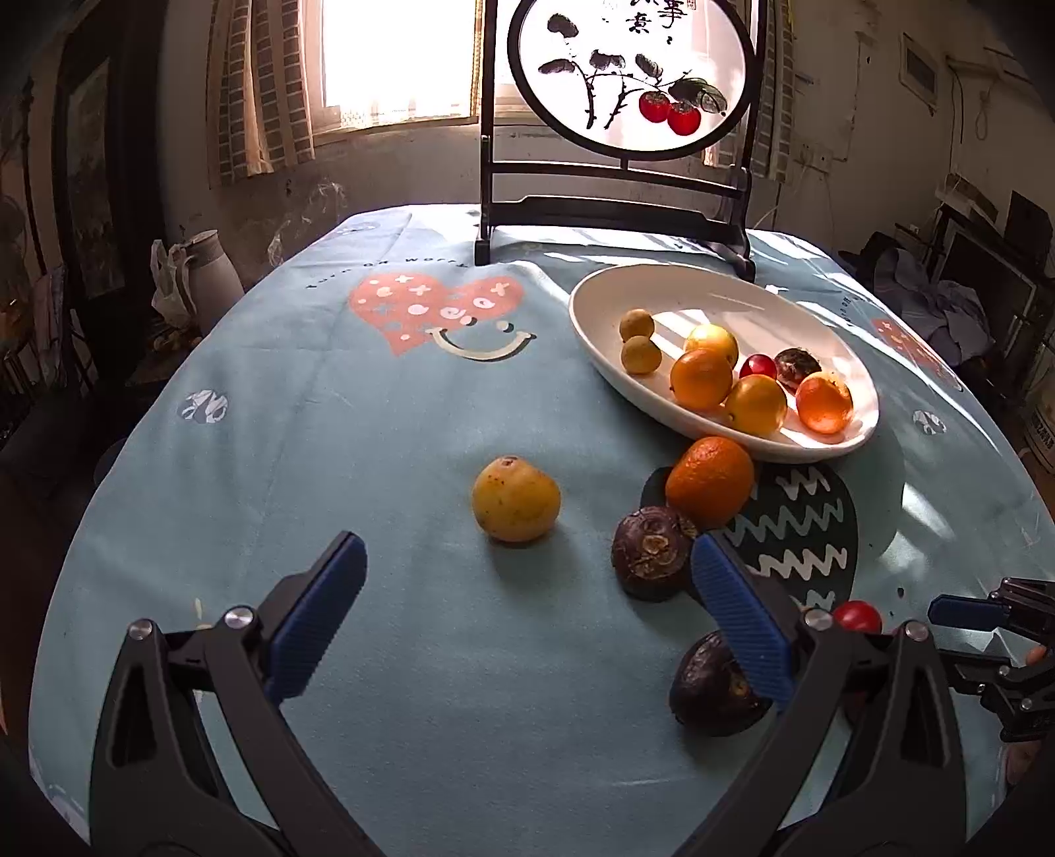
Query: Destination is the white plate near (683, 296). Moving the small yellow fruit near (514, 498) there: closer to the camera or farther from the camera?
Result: farther
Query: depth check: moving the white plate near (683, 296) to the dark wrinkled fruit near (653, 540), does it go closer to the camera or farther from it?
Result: closer
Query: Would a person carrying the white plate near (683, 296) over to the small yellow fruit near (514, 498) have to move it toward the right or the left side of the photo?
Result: left
